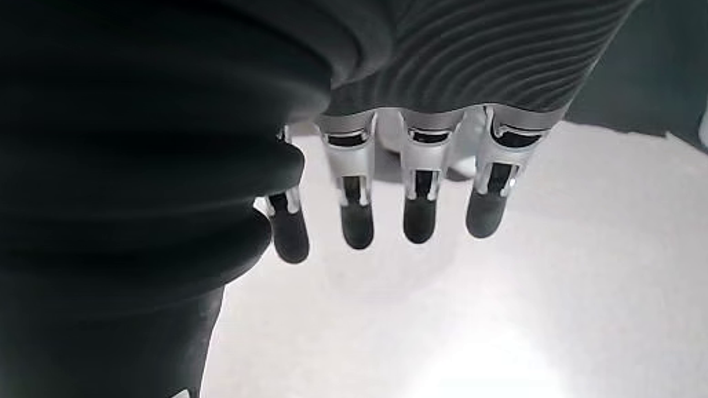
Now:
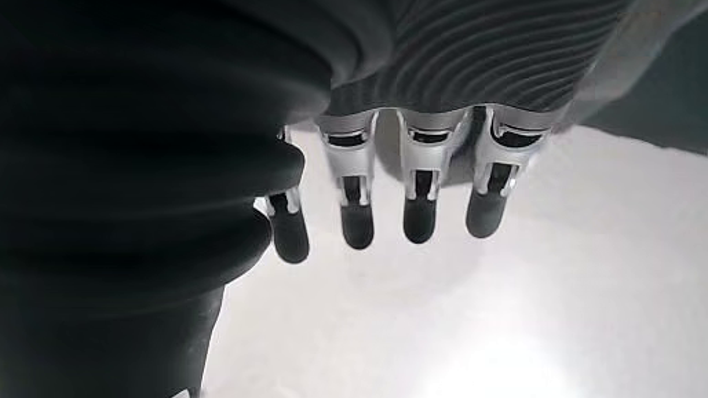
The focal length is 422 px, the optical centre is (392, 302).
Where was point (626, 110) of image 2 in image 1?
[586, 99]
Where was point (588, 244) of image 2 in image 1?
[559, 230]
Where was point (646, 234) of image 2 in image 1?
[613, 217]
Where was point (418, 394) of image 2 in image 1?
[402, 388]
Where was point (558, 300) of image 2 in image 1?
[533, 287]
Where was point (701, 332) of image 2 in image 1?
[672, 308]
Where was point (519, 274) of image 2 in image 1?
[494, 264]
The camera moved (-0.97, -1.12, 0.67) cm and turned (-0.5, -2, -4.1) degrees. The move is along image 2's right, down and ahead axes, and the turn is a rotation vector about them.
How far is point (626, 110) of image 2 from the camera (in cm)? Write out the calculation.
Same point in image 1: (586, 99)
Lens distortion: small
Without the rotation = (586, 99) rotated by (0.5, 2, 4.1) degrees = (620, 106)
Shift in x = 620 - 626 = -6 px, too small to triangulate
Depth by eye ~ 88.6 cm
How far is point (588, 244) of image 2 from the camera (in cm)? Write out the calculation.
Same point in image 1: (559, 230)
Lens distortion: small
Without the rotation = (559, 230) rotated by (0.5, 2, 4.1) degrees = (581, 238)
Shift in x = 581 - 588 = -7 px, too small to triangulate
Depth by eye ~ 75.5 cm
